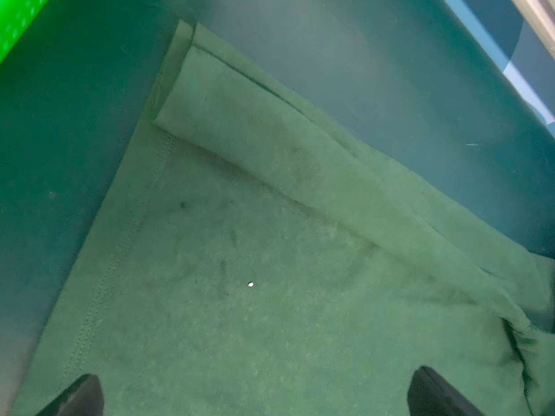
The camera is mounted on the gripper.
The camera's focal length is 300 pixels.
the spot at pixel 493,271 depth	349 mm
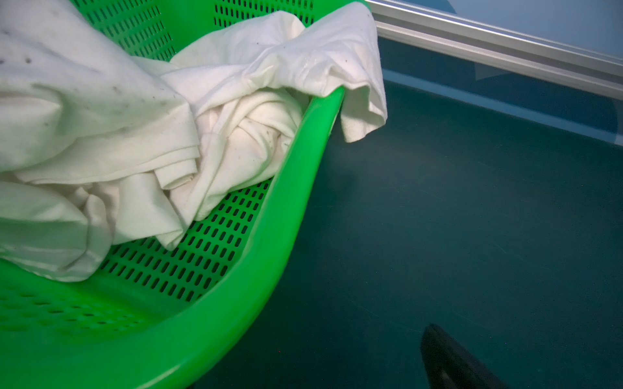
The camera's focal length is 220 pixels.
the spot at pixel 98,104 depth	115 mm
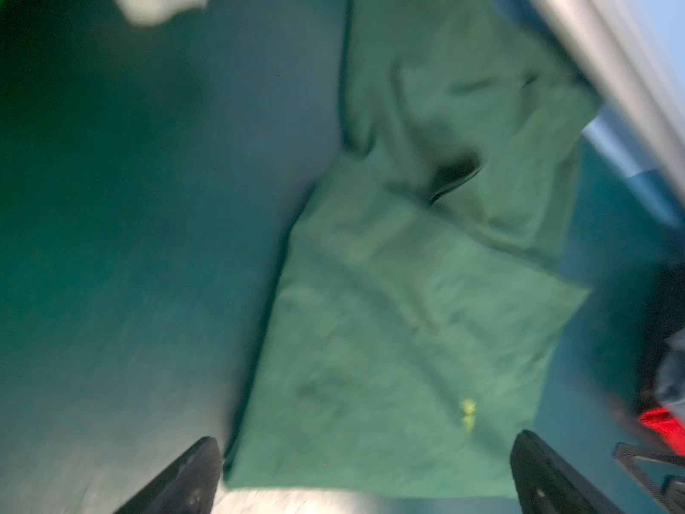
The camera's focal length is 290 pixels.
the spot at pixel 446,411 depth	238 mm
